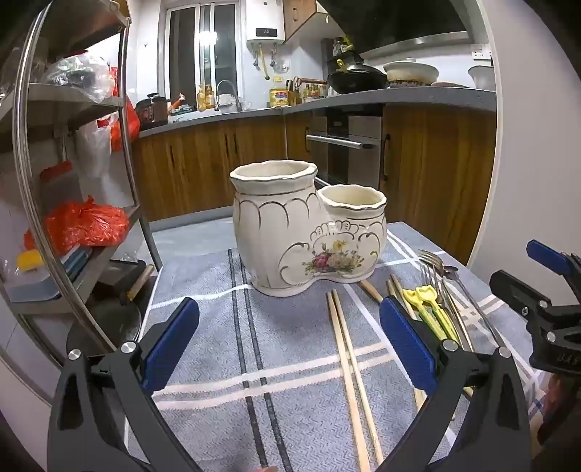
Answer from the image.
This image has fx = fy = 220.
From where this photo was taken, how far away is pixel (202, 305)?
Answer: Around 228 mm.
Range to pixel (277, 300)?
Answer: Roughly 237 mm.
Guess how far pixel (297, 57) is from the lens.
Answer: The camera is 1534 mm from pixel (297, 57).
